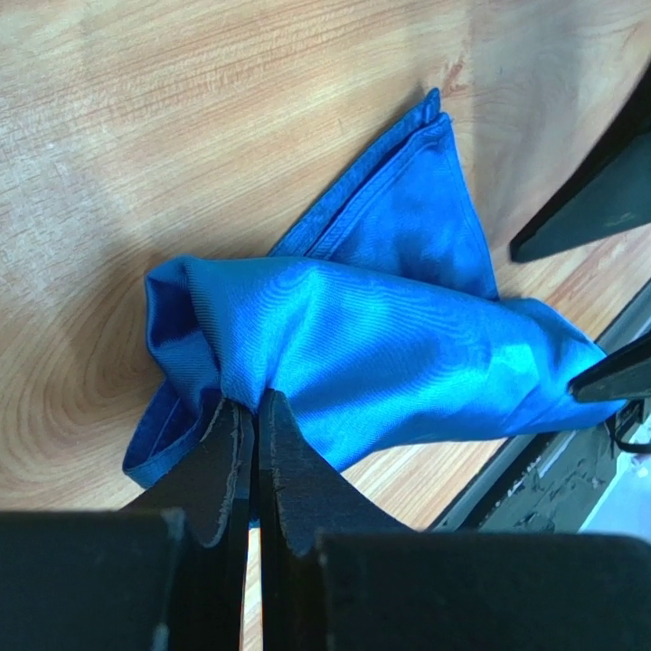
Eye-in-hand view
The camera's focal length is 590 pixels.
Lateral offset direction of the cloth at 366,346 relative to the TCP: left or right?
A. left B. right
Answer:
B
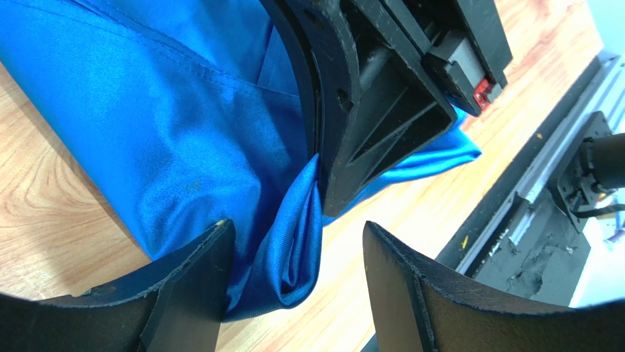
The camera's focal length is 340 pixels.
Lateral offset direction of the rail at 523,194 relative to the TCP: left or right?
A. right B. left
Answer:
A
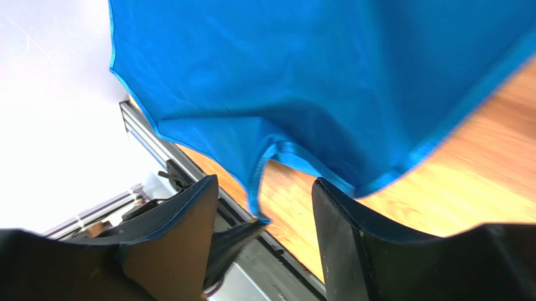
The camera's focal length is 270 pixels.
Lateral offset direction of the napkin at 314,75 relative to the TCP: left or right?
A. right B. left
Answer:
A
